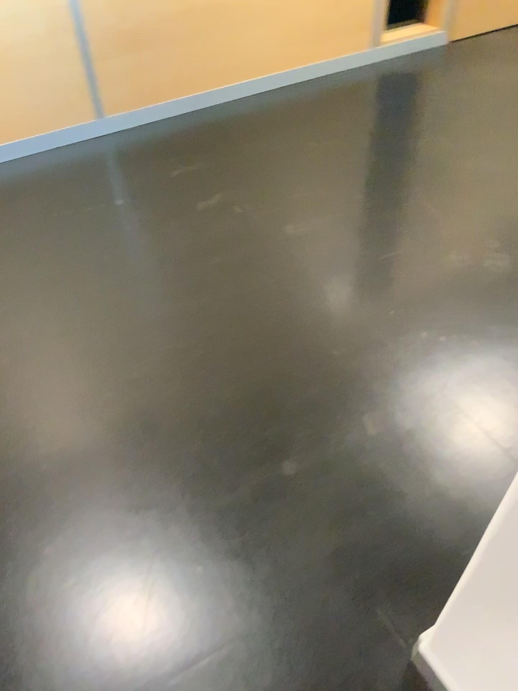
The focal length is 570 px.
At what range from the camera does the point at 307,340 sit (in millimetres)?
1792

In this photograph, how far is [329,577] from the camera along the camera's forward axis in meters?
1.27

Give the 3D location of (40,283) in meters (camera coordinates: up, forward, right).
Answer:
(0.19, 2.03, -0.77)

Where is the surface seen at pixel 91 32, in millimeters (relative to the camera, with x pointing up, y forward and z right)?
(1351, 2529, -734)

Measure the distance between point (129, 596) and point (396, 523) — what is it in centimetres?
63

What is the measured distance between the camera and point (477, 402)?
1604mm

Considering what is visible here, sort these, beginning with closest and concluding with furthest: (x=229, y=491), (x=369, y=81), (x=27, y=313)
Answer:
(x=229, y=491) < (x=27, y=313) < (x=369, y=81)

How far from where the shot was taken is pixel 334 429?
1555mm

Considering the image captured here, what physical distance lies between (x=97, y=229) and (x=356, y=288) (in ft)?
3.45

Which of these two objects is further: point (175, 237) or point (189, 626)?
point (175, 237)

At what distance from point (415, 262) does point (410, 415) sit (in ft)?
2.30

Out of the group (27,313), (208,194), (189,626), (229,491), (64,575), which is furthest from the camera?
(208,194)

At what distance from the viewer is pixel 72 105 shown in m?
2.67

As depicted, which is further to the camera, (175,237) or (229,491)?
(175,237)

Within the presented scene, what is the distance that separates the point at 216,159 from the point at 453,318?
138 centimetres

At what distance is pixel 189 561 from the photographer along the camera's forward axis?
131cm

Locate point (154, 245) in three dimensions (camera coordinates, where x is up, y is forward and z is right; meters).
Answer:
(0.35, 2.17, -0.40)

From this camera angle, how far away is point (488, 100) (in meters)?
3.00

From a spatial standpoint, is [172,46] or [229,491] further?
[172,46]

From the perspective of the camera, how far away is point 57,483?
146cm

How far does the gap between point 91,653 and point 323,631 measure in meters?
0.48

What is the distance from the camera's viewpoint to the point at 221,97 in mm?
3006

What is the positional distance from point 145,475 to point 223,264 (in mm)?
884
